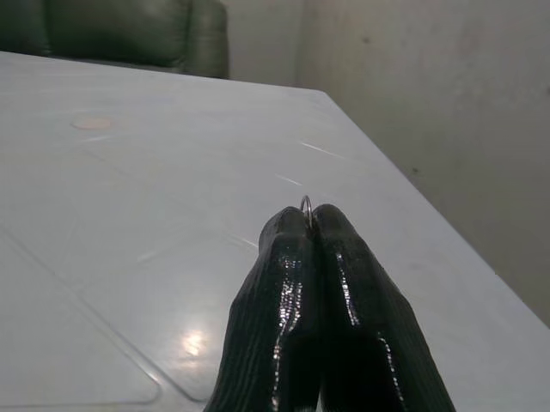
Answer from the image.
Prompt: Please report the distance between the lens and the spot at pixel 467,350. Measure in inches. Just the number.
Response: 7.2

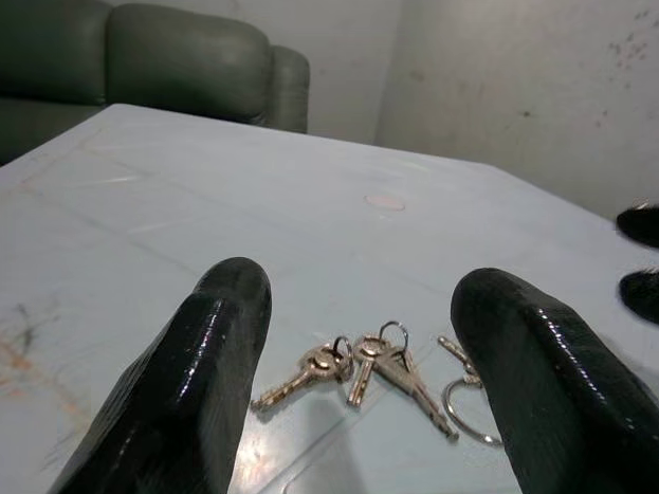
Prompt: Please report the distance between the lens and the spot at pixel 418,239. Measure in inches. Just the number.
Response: 16.8

